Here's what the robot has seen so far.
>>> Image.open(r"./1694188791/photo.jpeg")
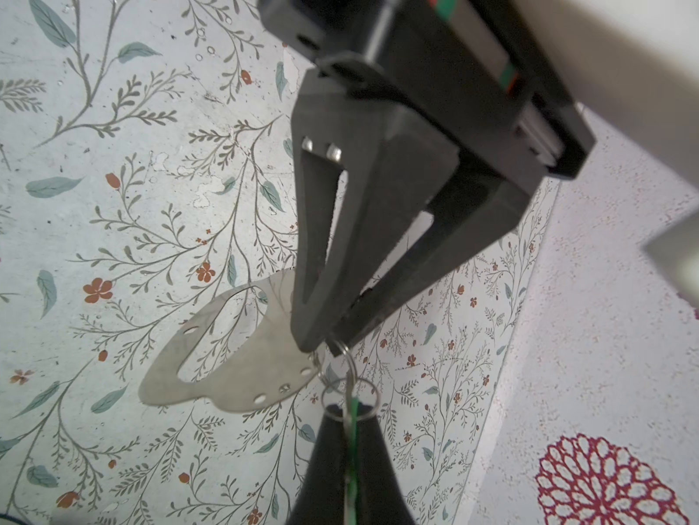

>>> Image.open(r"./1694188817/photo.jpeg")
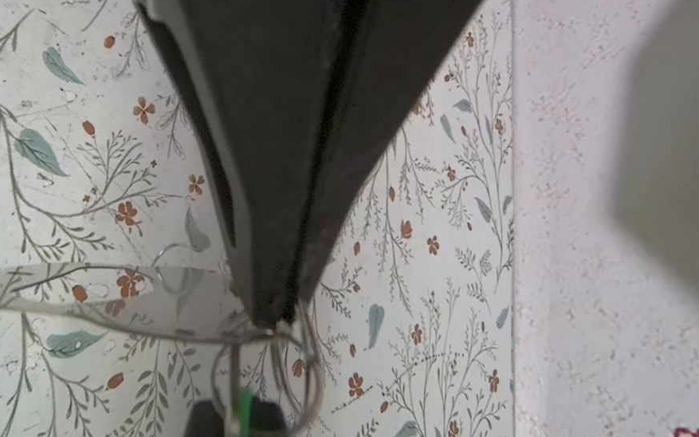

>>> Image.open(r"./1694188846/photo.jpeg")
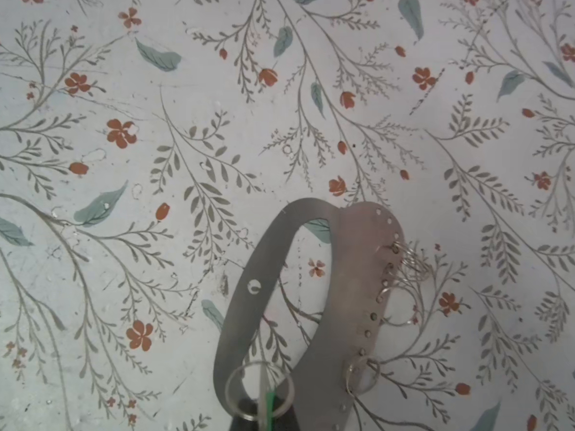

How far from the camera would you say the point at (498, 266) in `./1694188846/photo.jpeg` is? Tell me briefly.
That's 8.8 inches.
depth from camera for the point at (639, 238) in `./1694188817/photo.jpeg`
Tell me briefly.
Roughly 23.4 inches from the viewpoint.
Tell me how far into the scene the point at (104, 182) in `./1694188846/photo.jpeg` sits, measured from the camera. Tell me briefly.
Estimated at 6.8 inches.
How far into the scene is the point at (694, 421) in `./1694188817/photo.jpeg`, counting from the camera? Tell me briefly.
About 21.9 inches from the camera.
